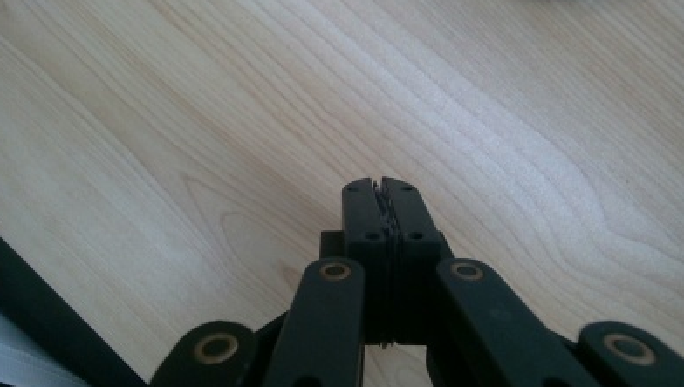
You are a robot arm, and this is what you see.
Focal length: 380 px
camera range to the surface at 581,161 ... 0.177 m.
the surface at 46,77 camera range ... 0.210 m.
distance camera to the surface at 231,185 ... 0.198 m.
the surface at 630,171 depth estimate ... 0.174 m.
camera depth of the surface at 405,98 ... 0.186 m.
